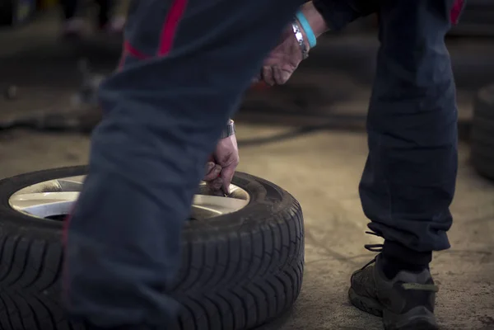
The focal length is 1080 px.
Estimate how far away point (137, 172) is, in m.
1.459
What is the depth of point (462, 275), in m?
2.139
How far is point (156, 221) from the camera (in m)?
1.457
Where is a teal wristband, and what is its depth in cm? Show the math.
Position in the image: (306, 28)
Endpoints: (298, 11), (314, 45)
Apparent span = sqrt((314 - 298)^2 + (45 - 11)^2) = 38 px
Physical span: about 6.3 cm
Depth = focal length * physical span / apparent span = 1080 * 6.3 / 38 = 179.1 cm
